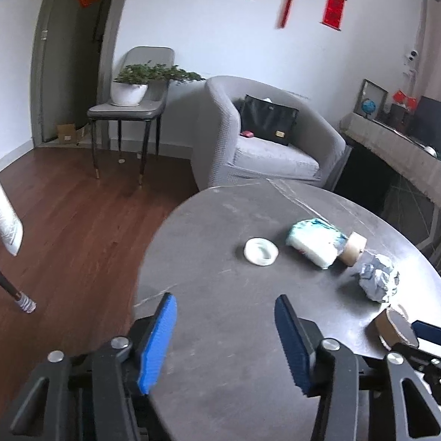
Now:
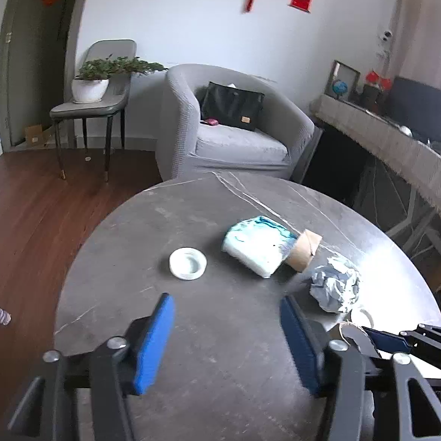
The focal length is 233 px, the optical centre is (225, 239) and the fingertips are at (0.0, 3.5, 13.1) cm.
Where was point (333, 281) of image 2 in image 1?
[380, 272]
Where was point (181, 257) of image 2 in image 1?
[254, 246]
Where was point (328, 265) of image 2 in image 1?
[374, 260]
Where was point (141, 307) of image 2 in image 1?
[223, 287]
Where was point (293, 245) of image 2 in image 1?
[345, 243]
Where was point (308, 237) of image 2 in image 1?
[356, 237]
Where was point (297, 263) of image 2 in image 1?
[349, 258]
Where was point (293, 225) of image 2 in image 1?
[340, 229]
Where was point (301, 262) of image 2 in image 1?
[352, 257]
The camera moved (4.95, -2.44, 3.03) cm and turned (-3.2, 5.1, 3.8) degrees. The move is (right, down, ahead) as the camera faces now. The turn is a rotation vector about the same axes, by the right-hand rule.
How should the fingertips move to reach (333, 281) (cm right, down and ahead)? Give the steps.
Same point in image 1: (380, 272)
Lens distortion: noticeable, but triangulation still works here
With the camera's turn undone = (380, 272) rotated by (3.2, -5.1, -3.8) degrees = (352, 248)
Parallax in y = 248 - 281 = -33 px
Pixels from centre = 248 - 239 = 9 px
Depth = (focal length · move down - pixels from centre · move ahead) / parallax = (233 · (-2.44) - 9 · 3.03) / (-33) = (-568.52 - 27.27) / (-33) = -595.79 / (-33) = 18.1 cm
Right of the camera ≈ 9.2 cm
Down from the camera ≈ 3.5 cm
Offset = (right, down, depth) - fingertips = (9.2, 3.5, 18.1) - (0.0, 3.5, 13.1) = (9.2, 0.0, 5.0) cm
Is that point where the fingertips would close? no
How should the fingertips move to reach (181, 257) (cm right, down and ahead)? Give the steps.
Same point in image 1: (254, 246)
Lens distortion: small
With the camera's turn undone = (254, 246) rotated by (3.2, -5.1, -3.8) degrees = (233, 232)
Parallax in x = 233 - 181 = 52 px
Pixels from centre = 233 - 225 = 8 px
Depth = (focal length · move right - pixels from centre · move ahead) / parallax = (233 · 4.95 - 8 · 3.03) / 52 = (1153.35 - 24.24) / 52 = 1129.11 / 52 = 21.7 cm
Right of the camera = (x - centre x) · depth / focal length = (181 - 225) · 21.7 / 233 = -4.1 cm
Down from the camera = (y - centre y) · depth / focal length = (257 - 239) · 21.7 / 233 = 1.7 cm
Offset = (right, down, depth) - fingertips = (-4.1, 1.7, 21.7) - (0.0, 3.5, 13.1) = (-4.1, -1.8, 8.6) cm
Is that point where the fingertips would close? no
